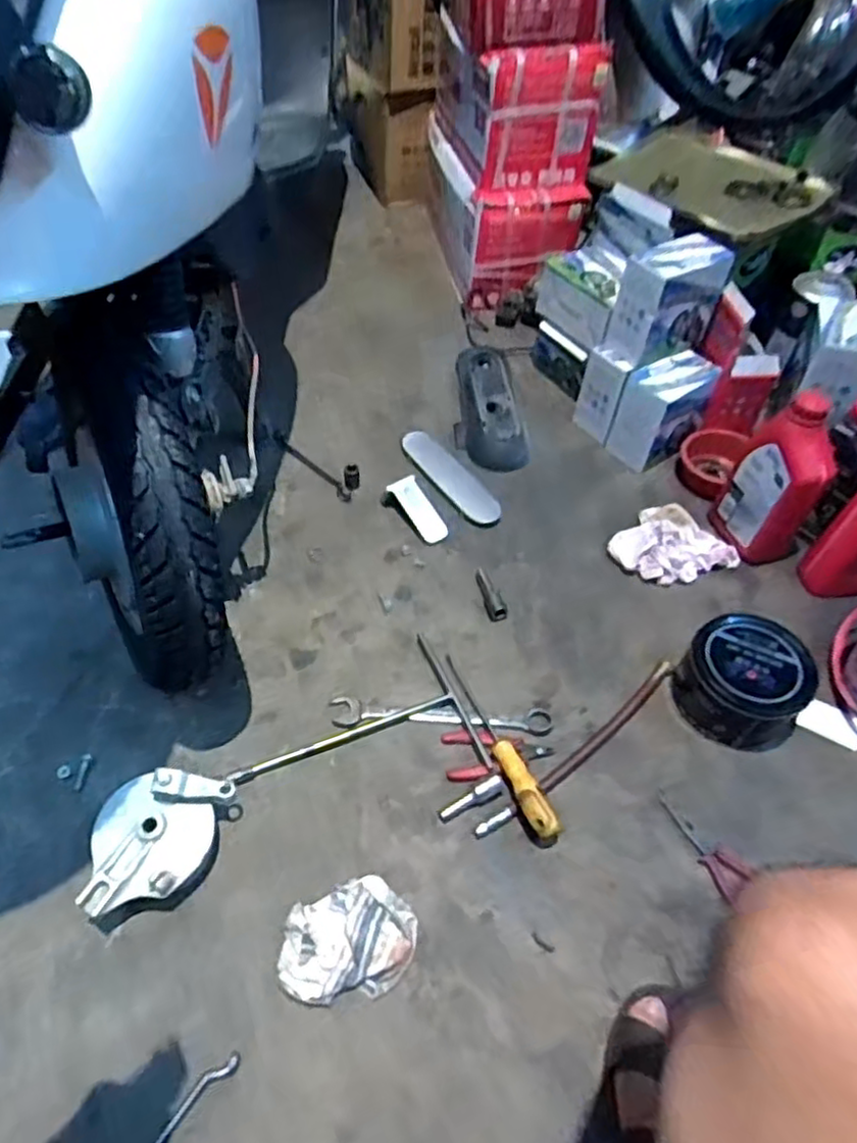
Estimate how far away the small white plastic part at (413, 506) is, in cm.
102.6
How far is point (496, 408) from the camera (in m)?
1.166
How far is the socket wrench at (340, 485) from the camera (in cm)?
111.3
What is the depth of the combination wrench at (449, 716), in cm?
82.7
